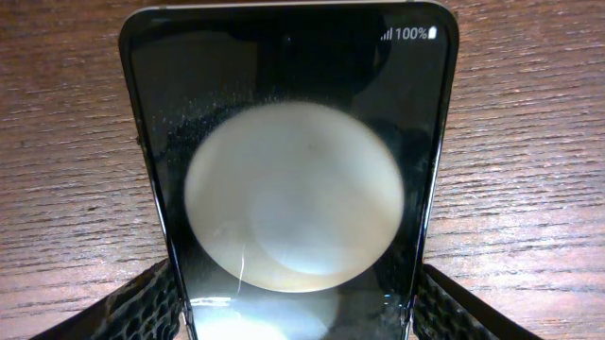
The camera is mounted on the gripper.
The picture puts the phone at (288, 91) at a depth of 6.9cm.
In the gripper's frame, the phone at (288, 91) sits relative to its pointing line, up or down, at 5.8cm up.
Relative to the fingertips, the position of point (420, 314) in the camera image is lower.
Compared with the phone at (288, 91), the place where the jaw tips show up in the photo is lower.
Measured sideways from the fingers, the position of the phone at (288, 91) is 0.2cm left.
